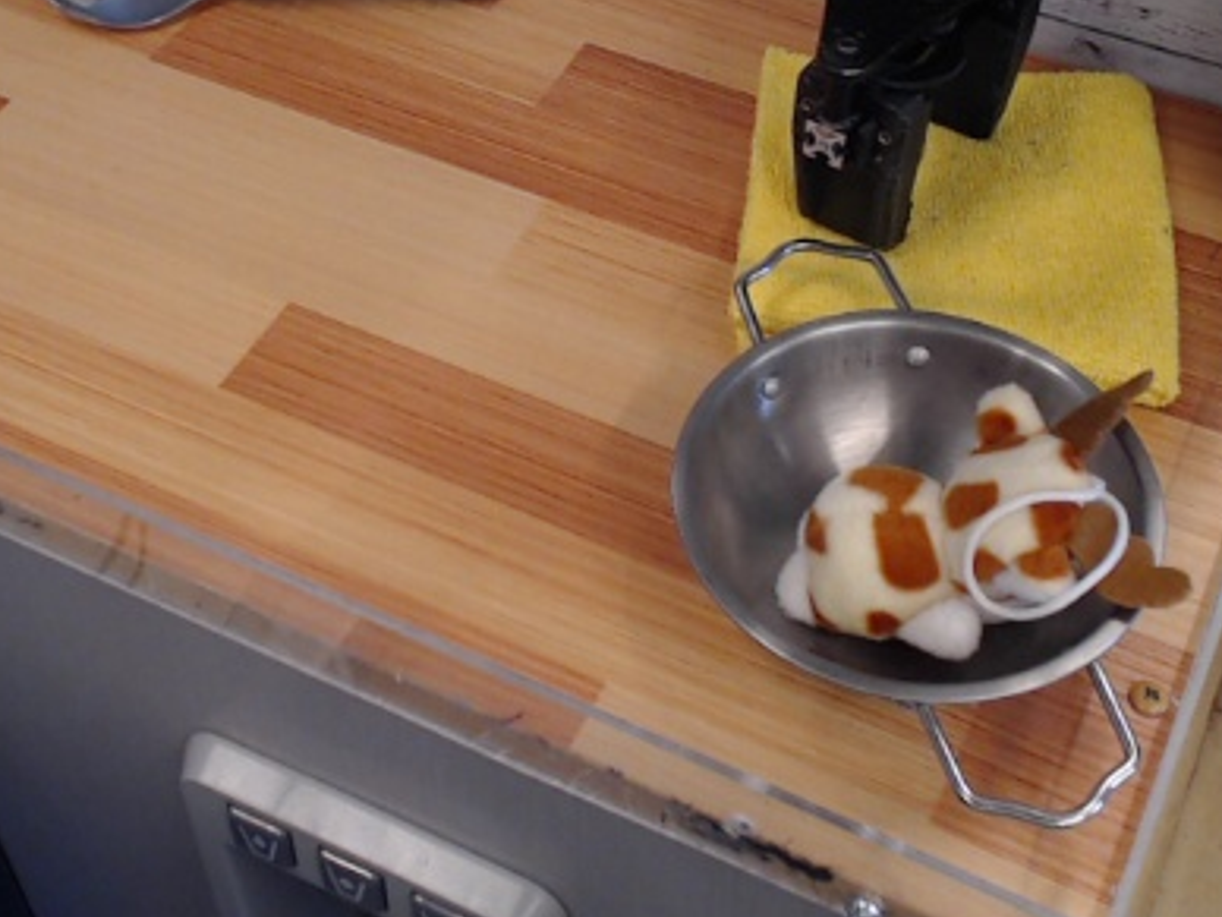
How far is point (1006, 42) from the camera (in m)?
0.485
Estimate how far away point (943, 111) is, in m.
0.509
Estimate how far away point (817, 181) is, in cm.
46.7
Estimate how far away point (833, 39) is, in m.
0.423
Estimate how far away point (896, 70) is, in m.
0.445
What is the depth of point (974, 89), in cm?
49.9
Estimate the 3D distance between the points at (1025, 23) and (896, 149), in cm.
6.7
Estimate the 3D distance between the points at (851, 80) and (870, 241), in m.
0.053
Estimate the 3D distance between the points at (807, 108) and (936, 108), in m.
0.078
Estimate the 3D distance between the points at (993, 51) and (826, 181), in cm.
6.1
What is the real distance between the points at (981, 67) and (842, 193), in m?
0.059
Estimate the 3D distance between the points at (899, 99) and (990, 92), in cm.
7.3
